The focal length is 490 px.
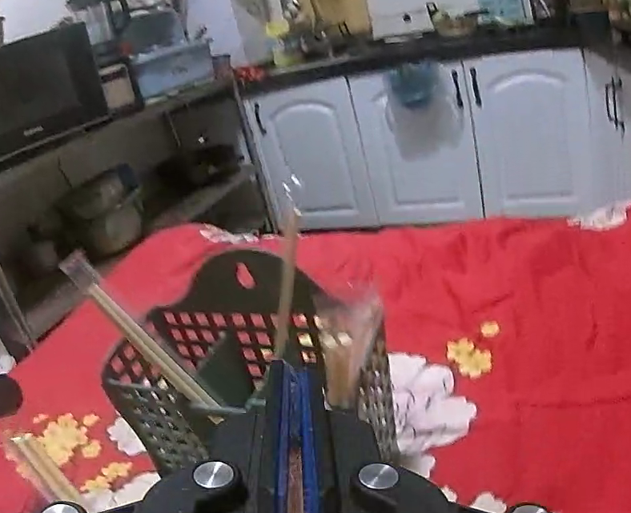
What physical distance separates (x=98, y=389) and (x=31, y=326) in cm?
70.0

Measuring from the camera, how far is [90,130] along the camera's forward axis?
1137 millimetres

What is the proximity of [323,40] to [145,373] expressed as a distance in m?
1.97

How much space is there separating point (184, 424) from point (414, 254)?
34.8cm

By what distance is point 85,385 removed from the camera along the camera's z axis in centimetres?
47.8

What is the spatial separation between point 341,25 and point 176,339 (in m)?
2.02

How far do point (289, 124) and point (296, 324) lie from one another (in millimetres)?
1590

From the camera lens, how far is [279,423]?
0.10m

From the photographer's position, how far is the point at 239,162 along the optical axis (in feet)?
6.09

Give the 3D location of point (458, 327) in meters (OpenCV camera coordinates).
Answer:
(0.129, 0.064, 0.429)

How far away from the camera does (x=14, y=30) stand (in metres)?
1.28

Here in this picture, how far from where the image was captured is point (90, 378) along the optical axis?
48.9 centimetres

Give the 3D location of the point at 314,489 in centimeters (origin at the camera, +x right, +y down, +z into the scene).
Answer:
(0.0, 4.1, 8.0)

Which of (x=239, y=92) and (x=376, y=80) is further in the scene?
(x=239, y=92)

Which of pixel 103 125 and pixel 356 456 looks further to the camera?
pixel 103 125

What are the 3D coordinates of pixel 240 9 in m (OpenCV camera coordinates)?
(-0.324, -1.104, 1.982)

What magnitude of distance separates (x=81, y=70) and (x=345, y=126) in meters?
0.98

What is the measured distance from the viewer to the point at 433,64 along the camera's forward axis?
1.50 metres

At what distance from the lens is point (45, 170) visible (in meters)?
1.43

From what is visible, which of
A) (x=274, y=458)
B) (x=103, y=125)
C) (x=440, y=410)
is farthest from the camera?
(x=103, y=125)

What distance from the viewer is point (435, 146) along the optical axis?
64.89 inches

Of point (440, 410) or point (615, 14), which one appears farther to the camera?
point (615, 14)

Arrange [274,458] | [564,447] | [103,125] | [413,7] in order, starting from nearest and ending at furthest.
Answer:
[274,458] < [564,447] < [103,125] < [413,7]
